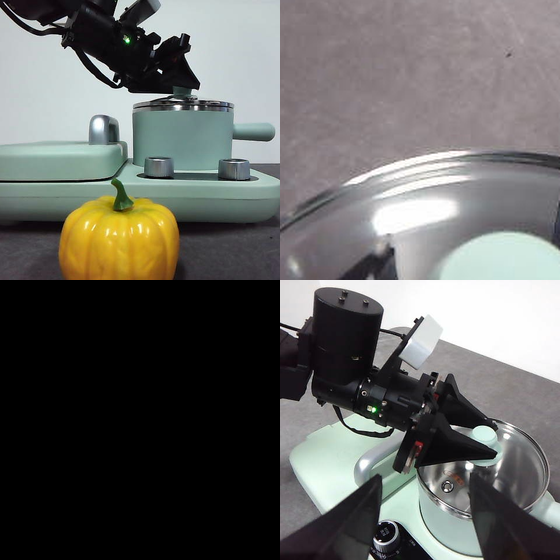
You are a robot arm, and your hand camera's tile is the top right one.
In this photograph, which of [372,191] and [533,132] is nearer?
[372,191]

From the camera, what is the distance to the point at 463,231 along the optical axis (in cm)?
18.2

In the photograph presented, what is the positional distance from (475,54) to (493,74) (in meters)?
0.03

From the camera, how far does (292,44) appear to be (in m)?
0.49

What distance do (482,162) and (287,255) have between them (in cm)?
6.0

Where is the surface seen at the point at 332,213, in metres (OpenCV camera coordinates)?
(-0.024, 0.021, 0.181)

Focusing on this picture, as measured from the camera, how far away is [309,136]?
419 mm

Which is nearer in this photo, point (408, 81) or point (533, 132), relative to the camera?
point (533, 132)

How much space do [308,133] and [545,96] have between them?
0.541ft

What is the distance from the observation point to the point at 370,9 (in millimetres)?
532

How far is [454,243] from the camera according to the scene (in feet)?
0.59

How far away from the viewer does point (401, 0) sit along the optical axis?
0.54 meters

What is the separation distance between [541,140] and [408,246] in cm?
24.2

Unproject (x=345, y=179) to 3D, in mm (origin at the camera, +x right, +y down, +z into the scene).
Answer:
(-45, 24, 389)

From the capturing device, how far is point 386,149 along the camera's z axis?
1.335 feet

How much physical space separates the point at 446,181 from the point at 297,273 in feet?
0.16

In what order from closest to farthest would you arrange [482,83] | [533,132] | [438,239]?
[438,239] → [533,132] → [482,83]

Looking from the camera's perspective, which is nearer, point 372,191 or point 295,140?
point 372,191

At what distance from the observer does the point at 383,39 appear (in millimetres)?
499

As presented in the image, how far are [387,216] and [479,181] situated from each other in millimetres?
29

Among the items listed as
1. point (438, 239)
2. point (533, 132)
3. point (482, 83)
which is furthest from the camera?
point (482, 83)

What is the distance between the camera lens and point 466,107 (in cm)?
43.4

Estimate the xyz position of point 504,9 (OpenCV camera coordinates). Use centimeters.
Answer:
(7.2, -11.3, 52.7)
